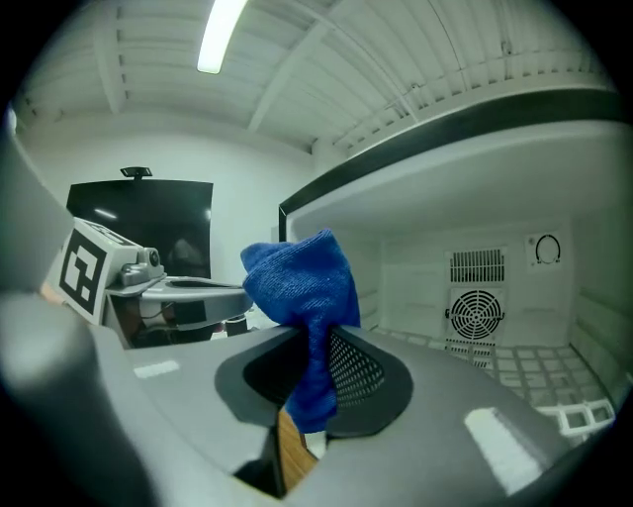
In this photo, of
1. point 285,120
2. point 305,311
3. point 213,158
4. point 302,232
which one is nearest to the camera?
point 305,311

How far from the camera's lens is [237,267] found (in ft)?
4.357

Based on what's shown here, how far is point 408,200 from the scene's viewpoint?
110 millimetres

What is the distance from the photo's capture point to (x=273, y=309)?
0.098 metres

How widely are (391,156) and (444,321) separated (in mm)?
272

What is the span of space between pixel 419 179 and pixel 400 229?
157mm

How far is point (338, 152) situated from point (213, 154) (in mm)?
1821

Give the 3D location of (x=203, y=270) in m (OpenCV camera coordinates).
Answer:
(-0.789, 0.141, 0.863)

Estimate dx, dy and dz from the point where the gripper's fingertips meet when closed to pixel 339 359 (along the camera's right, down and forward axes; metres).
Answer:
(0.020, 0.018, -0.023)

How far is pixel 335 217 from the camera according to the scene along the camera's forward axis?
6.08 inches

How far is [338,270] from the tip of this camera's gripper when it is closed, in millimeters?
43

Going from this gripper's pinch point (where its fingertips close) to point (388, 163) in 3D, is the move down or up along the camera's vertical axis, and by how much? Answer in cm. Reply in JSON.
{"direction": "up", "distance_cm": 10.6}

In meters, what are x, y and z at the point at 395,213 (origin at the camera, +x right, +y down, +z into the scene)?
(0.078, -0.038, 0.143)

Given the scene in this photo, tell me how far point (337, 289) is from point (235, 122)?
229.5 centimetres

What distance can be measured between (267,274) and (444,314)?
0.282 m

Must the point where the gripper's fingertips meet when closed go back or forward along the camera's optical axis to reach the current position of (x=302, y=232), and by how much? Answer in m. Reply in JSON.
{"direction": "forward", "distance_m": 0.070}

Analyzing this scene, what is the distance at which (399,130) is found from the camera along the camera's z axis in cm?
154.8

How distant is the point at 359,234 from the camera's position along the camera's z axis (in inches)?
9.55

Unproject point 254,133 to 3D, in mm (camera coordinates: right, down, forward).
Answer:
(-825, -1489, 1533)

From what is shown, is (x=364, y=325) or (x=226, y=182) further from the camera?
(x=226, y=182)

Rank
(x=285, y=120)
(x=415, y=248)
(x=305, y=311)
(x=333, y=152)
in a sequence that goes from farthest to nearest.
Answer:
(x=333, y=152) > (x=285, y=120) > (x=415, y=248) > (x=305, y=311)

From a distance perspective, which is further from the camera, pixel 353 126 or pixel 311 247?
pixel 353 126

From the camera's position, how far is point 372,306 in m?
0.267

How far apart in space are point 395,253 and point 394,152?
0.235m

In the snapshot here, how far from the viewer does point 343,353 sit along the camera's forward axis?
0.080 meters

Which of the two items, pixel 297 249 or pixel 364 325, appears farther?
pixel 364 325

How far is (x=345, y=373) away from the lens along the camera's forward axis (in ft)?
0.249
